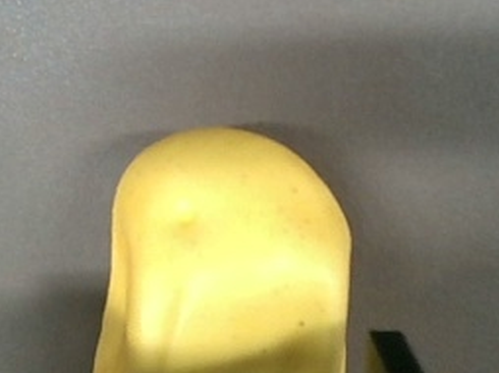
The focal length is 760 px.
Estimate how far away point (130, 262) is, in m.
0.153
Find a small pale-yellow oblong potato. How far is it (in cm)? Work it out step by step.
Location: (219, 358)
Endpoints: (102, 332), (343, 352)
Span in the image = √((343 - 102)² + (352 - 332)²) = 242 px
True span ≈ 5.0 cm
Depth = focal length × true span / span in the image = 760 × 5.0 / 242 = 15.7 cm
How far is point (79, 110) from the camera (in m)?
0.194
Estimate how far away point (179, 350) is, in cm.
14.5
